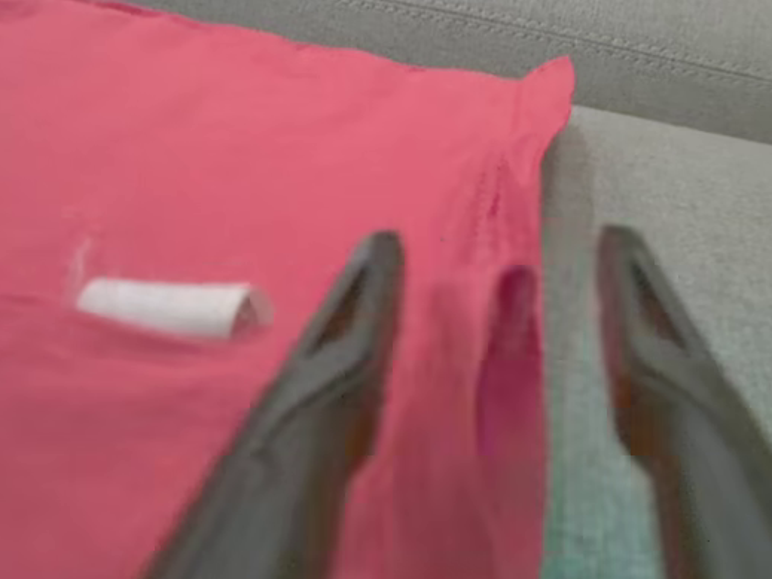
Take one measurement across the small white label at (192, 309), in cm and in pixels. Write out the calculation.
Actual span ≈ 3.8 cm
Edges: (76, 304), (269, 313)
Apparent span = √((269 − 76)² + (313 − 304)²) = 193 px
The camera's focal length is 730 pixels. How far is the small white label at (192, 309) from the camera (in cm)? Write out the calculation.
Depth = focal length × actual span / apparent span = 730 × 3.8 / 193 = 14.4 cm
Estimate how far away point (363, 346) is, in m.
0.087
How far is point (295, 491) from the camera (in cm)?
6.9
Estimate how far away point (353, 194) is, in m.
0.187
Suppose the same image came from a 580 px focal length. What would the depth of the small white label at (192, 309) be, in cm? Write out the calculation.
Depth = focal length × actual span / apparent span = 580 × 3.8 / 193 = 11.4 cm
